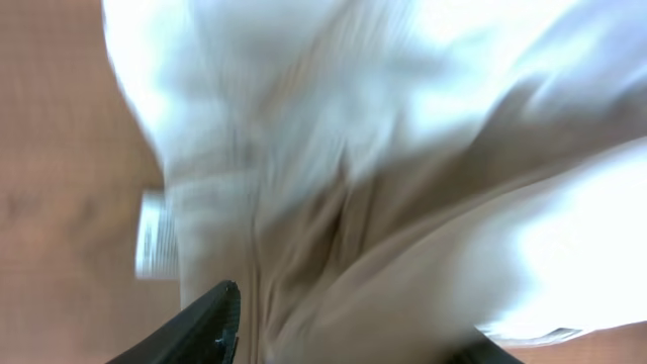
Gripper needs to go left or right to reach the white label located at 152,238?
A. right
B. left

B

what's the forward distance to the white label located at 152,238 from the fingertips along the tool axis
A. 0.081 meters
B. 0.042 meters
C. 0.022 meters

A

